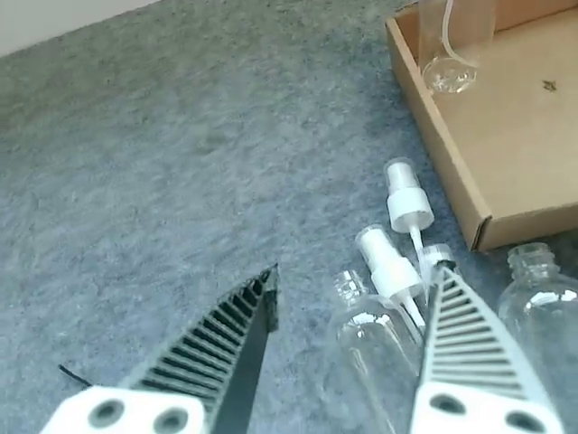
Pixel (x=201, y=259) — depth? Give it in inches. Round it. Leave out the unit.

10

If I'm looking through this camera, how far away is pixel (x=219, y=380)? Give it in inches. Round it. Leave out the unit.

4

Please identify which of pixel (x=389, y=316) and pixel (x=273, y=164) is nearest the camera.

pixel (x=389, y=316)

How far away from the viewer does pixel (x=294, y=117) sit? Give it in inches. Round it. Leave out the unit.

12

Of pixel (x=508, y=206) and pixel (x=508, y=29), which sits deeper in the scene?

pixel (x=508, y=29)

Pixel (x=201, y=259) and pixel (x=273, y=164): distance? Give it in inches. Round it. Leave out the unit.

3

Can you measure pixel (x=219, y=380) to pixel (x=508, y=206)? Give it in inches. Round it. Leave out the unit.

8

